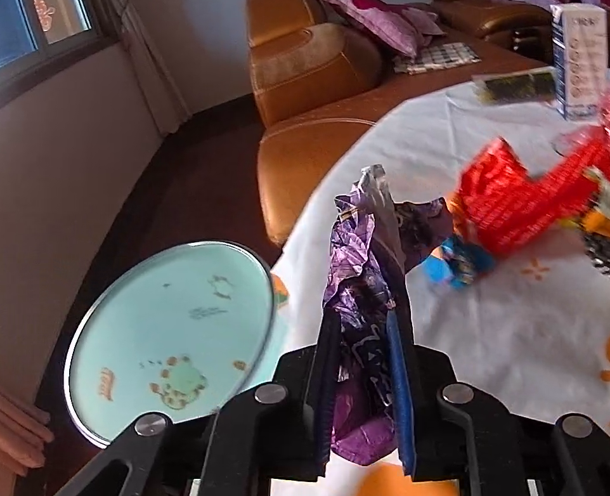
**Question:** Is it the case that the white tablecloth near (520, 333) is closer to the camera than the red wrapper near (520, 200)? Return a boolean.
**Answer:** True

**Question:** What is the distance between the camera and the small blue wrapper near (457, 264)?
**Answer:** 22.9 centimetres.

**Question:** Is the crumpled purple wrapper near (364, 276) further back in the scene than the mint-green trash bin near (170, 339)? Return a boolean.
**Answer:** False

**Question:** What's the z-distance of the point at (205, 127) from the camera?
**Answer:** 265.9 centimetres.

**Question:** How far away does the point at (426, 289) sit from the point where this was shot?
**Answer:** 24.2 centimetres.

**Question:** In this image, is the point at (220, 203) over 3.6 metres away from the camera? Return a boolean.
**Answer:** False

